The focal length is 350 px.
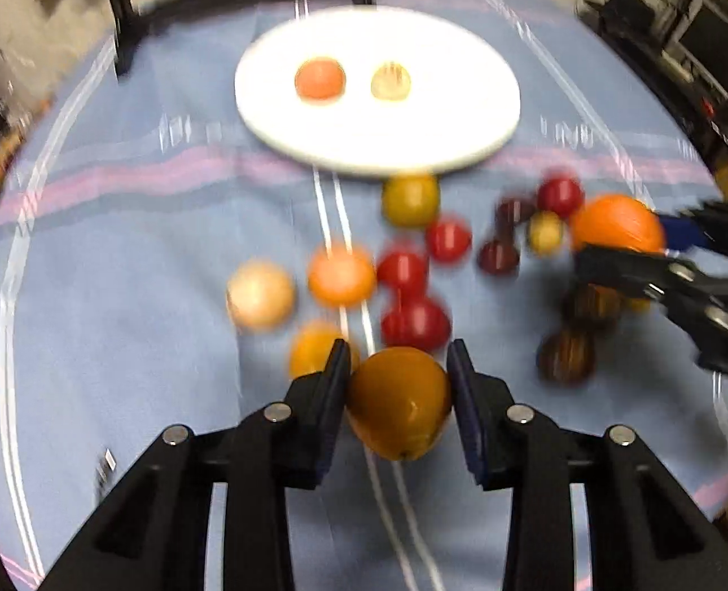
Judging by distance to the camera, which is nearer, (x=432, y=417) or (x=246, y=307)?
(x=432, y=417)

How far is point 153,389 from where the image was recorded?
7.02 inches

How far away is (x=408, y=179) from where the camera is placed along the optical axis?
8.15 inches

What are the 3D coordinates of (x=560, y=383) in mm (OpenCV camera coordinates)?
(117, 57, 181)

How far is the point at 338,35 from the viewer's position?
29.4 cm

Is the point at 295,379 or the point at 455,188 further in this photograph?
the point at 455,188

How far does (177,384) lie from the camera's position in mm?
181

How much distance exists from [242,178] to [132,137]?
143 mm

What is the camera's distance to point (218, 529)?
0.450 ft

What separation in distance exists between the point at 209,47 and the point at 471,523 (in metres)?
0.501

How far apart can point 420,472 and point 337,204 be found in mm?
180

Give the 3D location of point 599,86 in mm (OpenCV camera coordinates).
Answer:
(305, -269, 314)

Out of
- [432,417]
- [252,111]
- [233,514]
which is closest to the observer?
[233,514]

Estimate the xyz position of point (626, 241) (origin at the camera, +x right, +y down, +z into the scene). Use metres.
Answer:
(0.102, -0.019, 0.106)

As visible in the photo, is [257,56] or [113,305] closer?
[113,305]

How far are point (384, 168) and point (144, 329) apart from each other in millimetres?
187

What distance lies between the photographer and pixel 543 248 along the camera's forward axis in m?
0.216

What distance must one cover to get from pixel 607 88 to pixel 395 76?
0.320 metres

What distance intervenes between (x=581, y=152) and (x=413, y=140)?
0.573 feet

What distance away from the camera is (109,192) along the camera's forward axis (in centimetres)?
22.1

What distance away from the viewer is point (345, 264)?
185mm

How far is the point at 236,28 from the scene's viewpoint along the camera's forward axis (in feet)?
1.040

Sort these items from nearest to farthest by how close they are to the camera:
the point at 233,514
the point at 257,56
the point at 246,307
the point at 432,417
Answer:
the point at 233,514 → the point at 432,417 → the point at 246,307 → the point at 257,56
